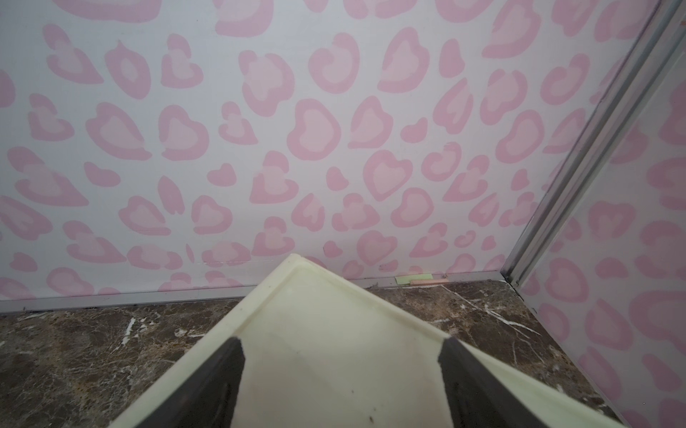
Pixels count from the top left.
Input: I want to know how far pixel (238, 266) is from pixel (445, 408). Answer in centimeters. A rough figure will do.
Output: 34 cm.
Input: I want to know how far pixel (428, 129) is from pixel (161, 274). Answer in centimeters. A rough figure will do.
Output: 47 cm.
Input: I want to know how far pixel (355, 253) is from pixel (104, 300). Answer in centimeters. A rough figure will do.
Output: 41 cm.
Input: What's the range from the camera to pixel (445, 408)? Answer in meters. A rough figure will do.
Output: 0.19 m.
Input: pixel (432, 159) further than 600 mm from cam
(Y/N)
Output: N.
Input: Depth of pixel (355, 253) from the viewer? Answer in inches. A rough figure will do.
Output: 17 in.
